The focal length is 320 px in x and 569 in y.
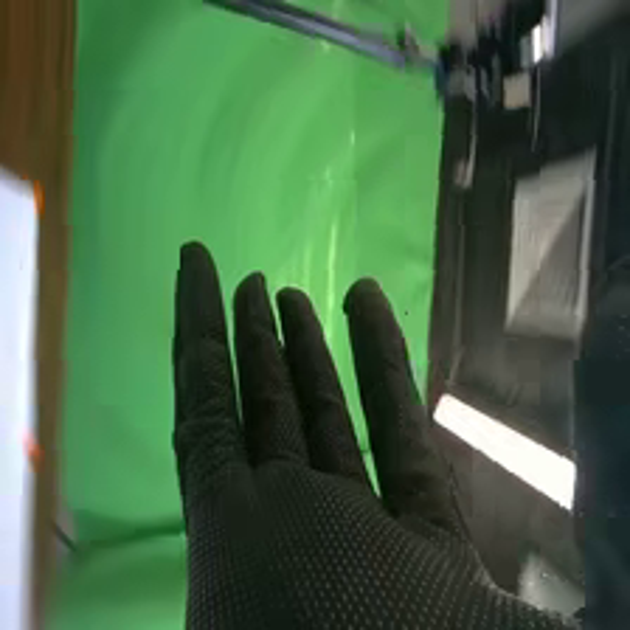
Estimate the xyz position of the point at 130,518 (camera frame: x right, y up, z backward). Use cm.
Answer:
(-68.6, -42.5, -115.5)

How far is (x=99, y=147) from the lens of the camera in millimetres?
1160

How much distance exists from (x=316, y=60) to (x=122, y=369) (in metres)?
1.06

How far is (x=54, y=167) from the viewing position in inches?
14.39

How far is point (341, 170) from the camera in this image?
1443 mm

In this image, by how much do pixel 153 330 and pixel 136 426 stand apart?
207 millimetres

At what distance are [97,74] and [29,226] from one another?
3.489ft

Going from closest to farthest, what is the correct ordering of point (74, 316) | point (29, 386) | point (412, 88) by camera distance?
point (29, 386) < point (74, 316) < point (412, 88)

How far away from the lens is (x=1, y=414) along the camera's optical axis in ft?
0.98

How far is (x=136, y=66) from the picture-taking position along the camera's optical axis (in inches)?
46.24

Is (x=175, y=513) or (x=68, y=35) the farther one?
(x=175, y=513)

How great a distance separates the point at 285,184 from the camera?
137.6cm

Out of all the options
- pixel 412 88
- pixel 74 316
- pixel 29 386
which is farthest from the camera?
pixel 412 88

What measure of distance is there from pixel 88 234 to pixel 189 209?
0.35 metres

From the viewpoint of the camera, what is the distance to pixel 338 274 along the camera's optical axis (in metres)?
1.41

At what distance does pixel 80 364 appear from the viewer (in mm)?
1135

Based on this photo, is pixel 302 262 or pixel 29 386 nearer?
pixel 29 386

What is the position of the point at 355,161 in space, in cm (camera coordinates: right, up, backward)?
(17.4, 39.2, -146.7)

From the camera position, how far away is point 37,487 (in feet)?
1.17

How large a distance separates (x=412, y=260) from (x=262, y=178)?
2.361 ft

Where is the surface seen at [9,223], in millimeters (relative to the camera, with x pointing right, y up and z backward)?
(-293, 48, -300)

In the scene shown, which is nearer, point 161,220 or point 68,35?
point 68,35

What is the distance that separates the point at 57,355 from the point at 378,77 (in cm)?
144.0
